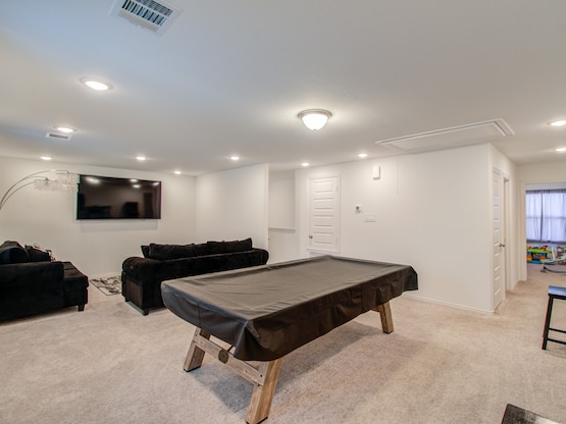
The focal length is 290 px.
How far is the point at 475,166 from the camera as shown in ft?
12.6

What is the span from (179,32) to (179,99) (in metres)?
1.01

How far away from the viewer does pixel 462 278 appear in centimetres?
397

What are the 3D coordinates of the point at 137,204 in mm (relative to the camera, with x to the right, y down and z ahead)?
(-3284, -175, 6714)

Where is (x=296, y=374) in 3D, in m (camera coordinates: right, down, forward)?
(0.12, 1.35, 2.40)

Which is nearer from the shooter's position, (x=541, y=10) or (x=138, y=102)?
(x=541, y=10)

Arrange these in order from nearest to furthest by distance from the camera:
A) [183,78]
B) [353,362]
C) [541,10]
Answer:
[541,10]
[183,78]
[353,362]

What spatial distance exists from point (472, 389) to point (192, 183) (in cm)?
720

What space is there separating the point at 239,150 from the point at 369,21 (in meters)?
3.30

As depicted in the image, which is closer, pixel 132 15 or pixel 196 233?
pixel 132 15

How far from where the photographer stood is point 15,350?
114 inches

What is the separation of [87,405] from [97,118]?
2618 millimetres

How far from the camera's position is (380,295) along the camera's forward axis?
102 inches

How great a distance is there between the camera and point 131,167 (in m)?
6.54

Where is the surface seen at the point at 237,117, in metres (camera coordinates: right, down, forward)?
(-0.46, -0.97, 2.99)

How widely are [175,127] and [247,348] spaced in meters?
2.73

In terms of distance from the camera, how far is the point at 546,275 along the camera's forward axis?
20.1ft

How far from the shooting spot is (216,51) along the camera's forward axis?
5.82 feet

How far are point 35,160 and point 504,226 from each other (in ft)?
27.4

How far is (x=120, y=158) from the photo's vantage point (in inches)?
214

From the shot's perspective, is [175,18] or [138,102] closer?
[175,18]

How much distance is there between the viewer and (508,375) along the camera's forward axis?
7.59 feet

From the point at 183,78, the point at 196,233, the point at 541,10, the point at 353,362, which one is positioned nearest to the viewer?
the point at 541,10
